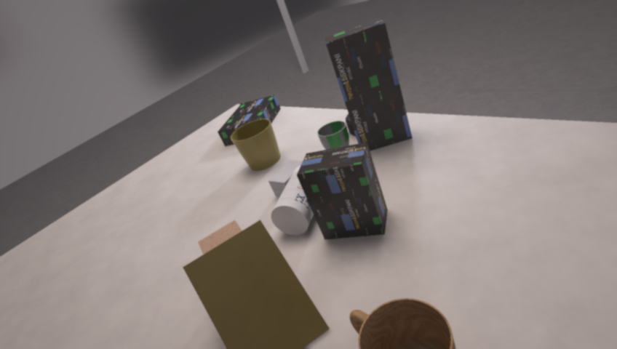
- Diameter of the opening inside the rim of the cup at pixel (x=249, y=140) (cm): 8.4 cm
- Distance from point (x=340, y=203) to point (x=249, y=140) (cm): 31.0 cm
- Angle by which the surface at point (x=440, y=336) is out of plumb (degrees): 0°
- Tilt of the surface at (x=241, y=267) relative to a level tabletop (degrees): 42°
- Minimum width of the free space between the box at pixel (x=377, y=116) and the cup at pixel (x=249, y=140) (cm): 16.3 cm
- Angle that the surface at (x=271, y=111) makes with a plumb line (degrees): 0°
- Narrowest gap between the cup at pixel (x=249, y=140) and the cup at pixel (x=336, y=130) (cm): 9.9 cm
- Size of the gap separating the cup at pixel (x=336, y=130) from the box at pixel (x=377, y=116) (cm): 1.2 cm
